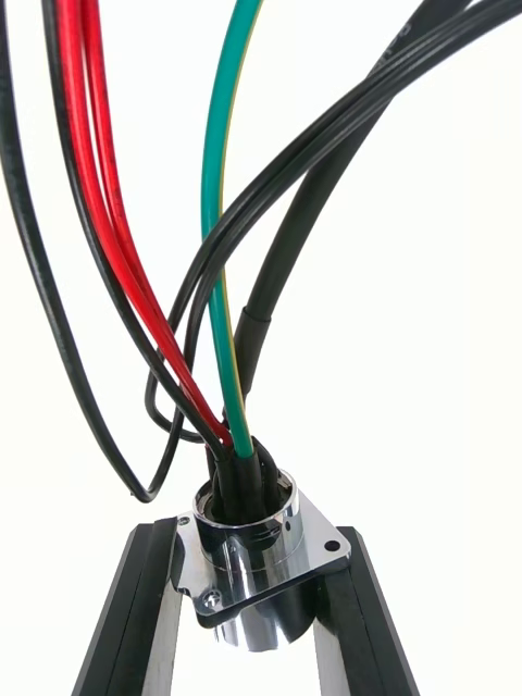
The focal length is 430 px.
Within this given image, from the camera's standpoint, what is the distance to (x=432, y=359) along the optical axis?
0.171 meters

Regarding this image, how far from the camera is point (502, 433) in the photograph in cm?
18.7

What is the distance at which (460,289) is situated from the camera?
0.524 feet

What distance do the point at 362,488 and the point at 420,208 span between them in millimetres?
126

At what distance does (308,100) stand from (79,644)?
0.299 m

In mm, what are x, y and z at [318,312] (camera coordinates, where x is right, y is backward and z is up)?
(23, -162, 13)

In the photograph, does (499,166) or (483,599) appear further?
(483,599)

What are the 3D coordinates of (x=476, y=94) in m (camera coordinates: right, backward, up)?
(0.069, -0.133, 0.080)

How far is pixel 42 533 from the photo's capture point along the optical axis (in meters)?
0.204

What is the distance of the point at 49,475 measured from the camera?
19.0cm

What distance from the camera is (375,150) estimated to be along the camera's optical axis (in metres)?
0.139

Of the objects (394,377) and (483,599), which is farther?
(483,599)

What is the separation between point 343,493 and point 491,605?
123mm

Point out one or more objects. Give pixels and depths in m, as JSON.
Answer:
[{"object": "flat flange", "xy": [257, 555], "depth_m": 0.096}]

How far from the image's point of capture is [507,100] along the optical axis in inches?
5.30

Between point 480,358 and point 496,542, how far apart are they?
109mm

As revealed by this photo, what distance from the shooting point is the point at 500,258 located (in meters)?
0.155

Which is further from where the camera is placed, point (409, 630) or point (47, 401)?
point (409, 630)
